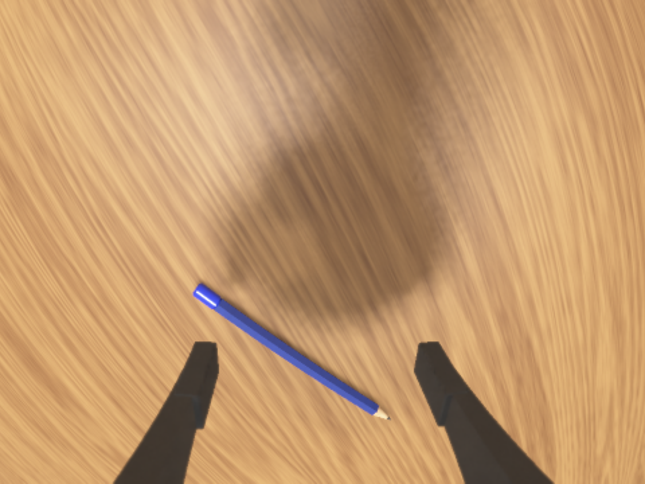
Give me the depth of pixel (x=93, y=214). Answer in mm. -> 172 millimetres
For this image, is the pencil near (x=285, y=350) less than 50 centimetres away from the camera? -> yes
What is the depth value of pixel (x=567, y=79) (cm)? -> 14.5 centimetres
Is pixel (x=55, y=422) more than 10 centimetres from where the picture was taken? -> yes
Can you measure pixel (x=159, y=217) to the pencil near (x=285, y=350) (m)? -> 0.085 metres
